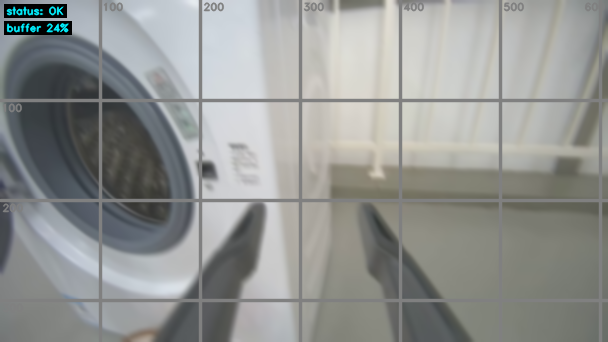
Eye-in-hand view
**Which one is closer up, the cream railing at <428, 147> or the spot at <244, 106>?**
The spot at <244, 106> is nearer the lens.

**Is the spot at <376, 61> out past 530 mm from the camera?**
Yes

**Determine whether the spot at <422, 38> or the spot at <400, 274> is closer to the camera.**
That's the spot at <400, 274>.

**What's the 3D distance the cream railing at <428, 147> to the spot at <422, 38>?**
Best guess: 499 mm.

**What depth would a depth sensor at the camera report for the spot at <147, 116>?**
Roughly 284 mm.

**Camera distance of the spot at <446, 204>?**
Somewhere near 1070 mm.

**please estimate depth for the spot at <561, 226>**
It's about 880 mm away.

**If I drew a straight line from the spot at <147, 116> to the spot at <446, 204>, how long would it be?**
I'd say 1177 mm.

